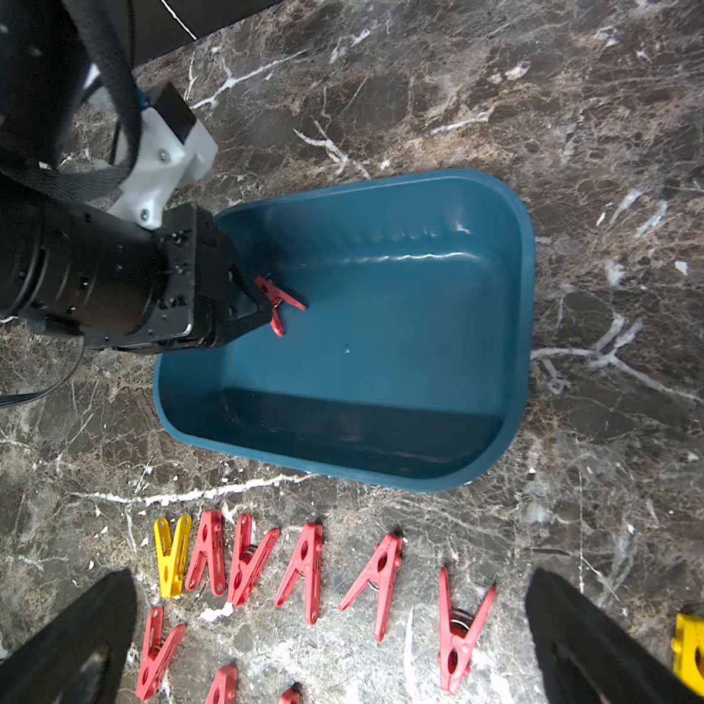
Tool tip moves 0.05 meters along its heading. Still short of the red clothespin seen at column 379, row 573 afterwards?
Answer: yes
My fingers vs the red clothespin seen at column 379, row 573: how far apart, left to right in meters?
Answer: 0.029 meters to the right
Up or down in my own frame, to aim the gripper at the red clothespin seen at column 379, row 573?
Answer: down
